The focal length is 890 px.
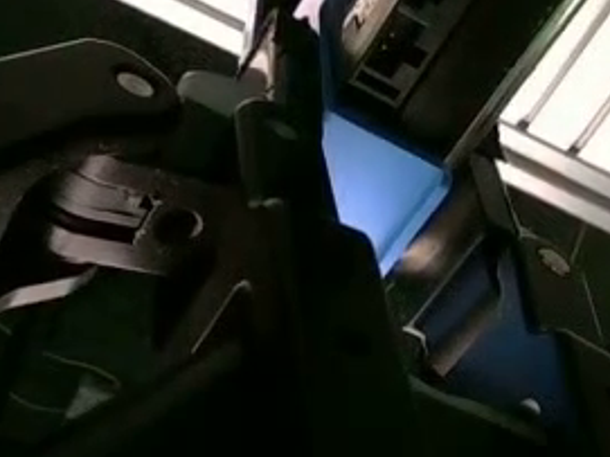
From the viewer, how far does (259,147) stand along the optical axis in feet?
0.35

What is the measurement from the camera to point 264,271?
91 mm

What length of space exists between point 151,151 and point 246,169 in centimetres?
1.2

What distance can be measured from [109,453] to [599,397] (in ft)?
0.17

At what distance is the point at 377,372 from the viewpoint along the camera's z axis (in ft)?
0.27

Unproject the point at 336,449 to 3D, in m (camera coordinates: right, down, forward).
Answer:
(0.003, 0.017, 0.072)

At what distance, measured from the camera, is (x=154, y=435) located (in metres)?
0.07

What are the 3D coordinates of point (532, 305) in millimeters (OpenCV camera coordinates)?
(29, 10, 114)

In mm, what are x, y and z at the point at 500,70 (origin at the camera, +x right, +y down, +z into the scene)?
(30, -24, 133)

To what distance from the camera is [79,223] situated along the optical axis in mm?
105

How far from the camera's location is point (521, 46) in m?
0.13

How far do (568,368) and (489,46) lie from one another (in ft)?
0.18

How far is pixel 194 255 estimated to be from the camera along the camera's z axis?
0.361 ft

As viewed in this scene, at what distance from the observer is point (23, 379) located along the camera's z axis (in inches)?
67.49

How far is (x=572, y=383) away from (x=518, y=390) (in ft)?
0.03

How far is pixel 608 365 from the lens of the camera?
102 millimetres

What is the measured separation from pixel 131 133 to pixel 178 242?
0.59 inches
